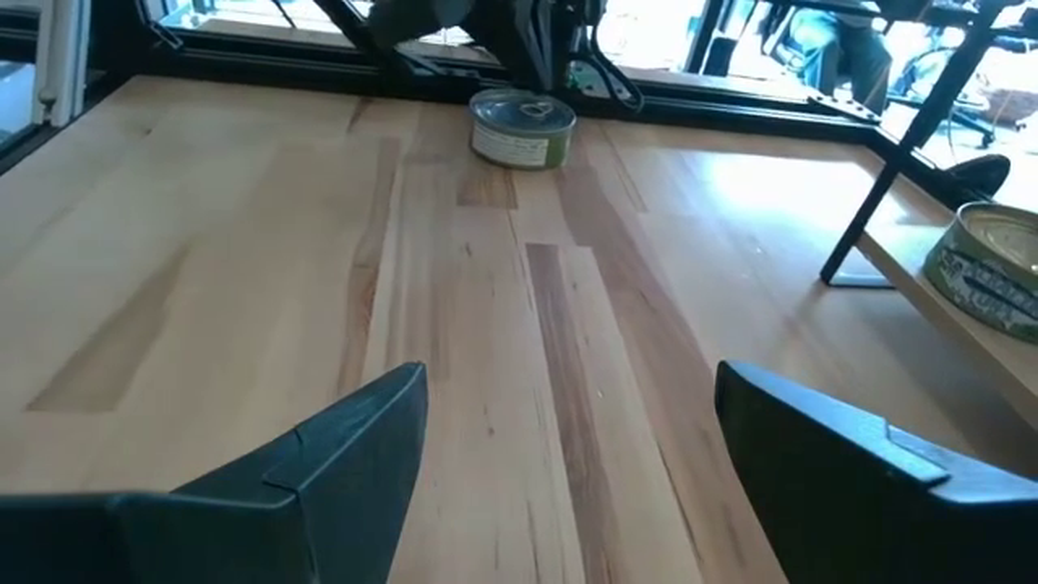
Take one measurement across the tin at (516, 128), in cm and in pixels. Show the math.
True size ≈ 7.8 cm
Edges: (472, 121), (570, 137)
Size in pixels = sqrt((570 - 472)^2 + (137 - 121)^2) = 99 px
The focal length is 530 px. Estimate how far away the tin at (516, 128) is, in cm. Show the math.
Distance = focal length * true size / size in pixels = 530 * 7.8 / 99 = 41.8 cm
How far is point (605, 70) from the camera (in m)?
0.513
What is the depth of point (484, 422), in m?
0.231
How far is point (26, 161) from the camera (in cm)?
32.9
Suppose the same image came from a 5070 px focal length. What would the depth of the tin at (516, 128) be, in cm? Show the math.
Distance = focal length * true size / size in pixels = 5070 * 7.8 / 99 = 399.5 cm
